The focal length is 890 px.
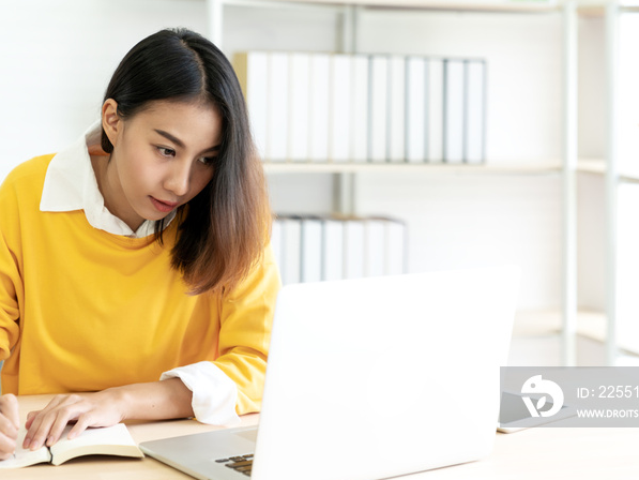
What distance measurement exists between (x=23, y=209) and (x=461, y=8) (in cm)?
155

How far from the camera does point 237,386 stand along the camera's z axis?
1.29 meters

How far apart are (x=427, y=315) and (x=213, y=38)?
1558mm

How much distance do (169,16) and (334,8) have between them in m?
0.49

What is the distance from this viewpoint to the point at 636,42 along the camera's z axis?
2771mm

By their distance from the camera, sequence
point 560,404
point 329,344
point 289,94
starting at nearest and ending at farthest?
point 329,344
point 560,404
point 289,94

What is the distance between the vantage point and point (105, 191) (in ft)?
4.85

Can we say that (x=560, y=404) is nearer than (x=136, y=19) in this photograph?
Yes

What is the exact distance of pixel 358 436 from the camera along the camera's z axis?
961 mm

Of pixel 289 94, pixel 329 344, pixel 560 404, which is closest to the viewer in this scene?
pixel 329 344

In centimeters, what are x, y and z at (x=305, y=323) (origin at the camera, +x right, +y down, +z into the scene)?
(-1, 8, 90)

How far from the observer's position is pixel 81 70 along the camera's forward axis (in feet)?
8.22

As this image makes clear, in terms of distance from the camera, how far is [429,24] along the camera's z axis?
109 inches

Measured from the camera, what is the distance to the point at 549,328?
263 centimetres

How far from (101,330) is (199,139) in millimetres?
362

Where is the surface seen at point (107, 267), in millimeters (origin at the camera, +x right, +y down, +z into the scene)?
(-345, 44, 1455)

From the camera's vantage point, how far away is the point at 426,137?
2.53 metres

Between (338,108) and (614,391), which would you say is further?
(338,108)

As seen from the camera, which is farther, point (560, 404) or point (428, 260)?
point (428, 260)

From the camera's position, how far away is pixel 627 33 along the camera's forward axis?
279cm

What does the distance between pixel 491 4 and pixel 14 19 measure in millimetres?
1330

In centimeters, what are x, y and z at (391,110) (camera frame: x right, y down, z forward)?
(20, -36, 250)

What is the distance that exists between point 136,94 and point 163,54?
0.07 meters
